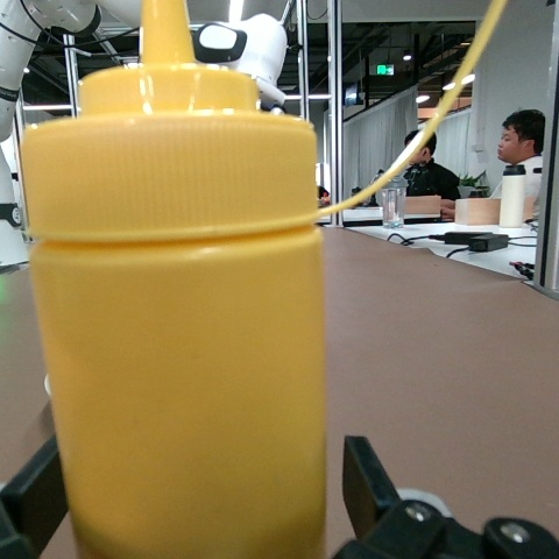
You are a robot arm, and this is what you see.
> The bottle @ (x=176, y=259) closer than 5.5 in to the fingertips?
yep
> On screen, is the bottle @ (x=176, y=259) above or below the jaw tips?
above
